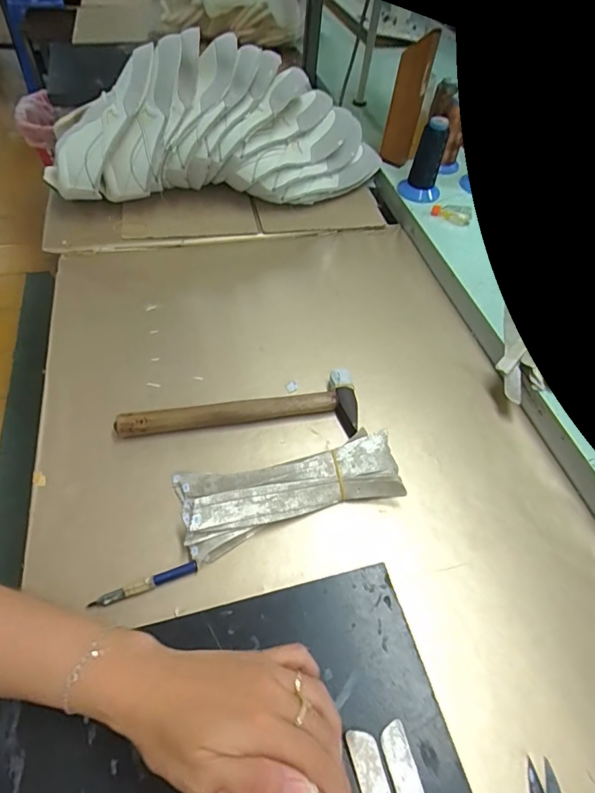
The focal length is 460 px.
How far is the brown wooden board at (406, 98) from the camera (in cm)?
75.9
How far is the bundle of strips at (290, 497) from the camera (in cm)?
43.4
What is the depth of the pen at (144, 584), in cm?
38.2
